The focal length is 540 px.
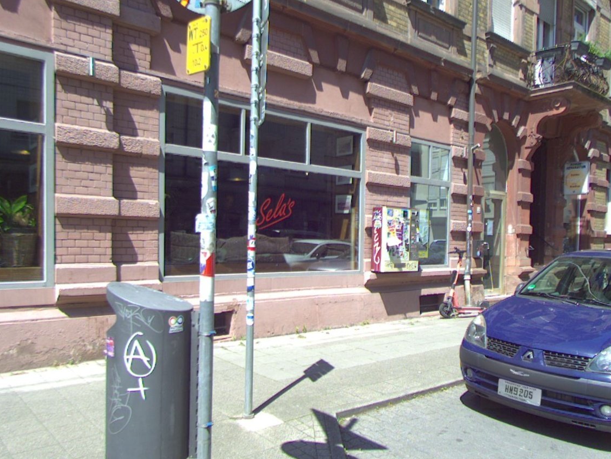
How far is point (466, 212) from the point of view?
1047cm

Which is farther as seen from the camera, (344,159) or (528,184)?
(528,184)

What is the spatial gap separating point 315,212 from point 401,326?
2.51m

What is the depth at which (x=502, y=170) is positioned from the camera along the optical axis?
12.2 metres

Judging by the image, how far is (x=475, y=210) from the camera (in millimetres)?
10669

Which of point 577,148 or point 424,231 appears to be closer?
point 424,231

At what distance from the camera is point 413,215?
951cm

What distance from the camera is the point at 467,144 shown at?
412 inches

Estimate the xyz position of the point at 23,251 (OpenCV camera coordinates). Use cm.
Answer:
(-288, 22, 552)

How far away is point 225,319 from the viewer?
22.7 feet

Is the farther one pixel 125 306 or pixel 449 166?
pixel 449 166

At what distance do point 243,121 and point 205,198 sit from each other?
863 cm

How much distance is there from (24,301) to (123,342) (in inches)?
45.5

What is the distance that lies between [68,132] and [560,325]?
4.95 m

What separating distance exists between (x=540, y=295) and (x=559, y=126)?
8.57m

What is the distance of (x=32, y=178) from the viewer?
17.7 ft

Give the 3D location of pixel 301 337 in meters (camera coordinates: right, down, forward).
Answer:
(-0.05, 1.43, 7.33)

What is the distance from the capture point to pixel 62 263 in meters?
5.57

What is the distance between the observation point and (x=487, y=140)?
12597 millimetres

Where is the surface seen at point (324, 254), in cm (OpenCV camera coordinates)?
(30, 37, 829)

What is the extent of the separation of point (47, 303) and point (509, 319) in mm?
4451

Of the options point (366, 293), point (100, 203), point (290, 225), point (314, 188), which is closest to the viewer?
point (100, 203)

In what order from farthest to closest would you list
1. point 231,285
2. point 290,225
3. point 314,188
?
point 290,225 > point 314,188 > point 231,285
